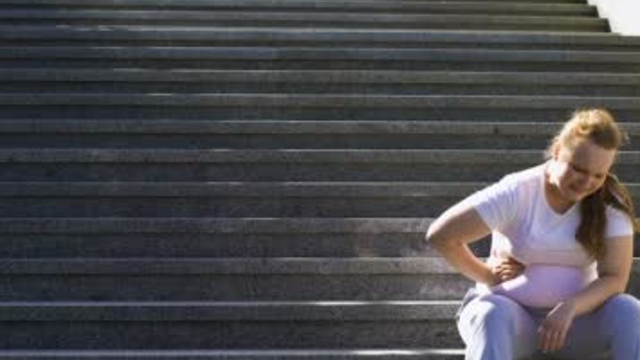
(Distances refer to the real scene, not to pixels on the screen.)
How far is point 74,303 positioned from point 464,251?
130 centimetres

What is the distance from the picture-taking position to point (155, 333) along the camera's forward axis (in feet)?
13.0

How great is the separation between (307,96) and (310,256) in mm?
1234

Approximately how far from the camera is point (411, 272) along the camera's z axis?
14.0 ft

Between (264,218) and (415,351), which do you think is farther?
(264,218)

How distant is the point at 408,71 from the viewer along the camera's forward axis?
19.8ft

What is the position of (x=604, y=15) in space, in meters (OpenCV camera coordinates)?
(1.89, -1.10, 8.56)

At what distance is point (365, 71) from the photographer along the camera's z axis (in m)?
5.91

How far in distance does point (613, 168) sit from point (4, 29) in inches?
123

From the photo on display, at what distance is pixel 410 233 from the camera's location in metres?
4.53

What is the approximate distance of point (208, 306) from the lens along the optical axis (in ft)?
13.0

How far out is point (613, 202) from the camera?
3.61m

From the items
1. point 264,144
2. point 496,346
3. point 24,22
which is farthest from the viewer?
point 24,22

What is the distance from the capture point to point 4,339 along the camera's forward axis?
393 cm

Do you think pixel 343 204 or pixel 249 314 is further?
pixel 343 204

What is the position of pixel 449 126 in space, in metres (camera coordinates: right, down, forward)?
(0.54, -0.22, 5.33)

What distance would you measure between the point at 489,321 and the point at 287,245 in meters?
1.25

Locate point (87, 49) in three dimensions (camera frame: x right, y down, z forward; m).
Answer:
(-1.11, -0.62, 6.04)

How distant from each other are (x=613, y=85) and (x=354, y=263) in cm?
228

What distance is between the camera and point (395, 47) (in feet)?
21.6

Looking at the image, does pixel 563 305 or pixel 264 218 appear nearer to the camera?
pixel 563 305

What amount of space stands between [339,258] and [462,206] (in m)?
0.86

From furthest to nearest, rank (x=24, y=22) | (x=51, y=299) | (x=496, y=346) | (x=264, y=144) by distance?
1. (x=24, y=22)
2. (x=264, y=144)
3. (x=51, y=299)
4. (x=496, y=346)
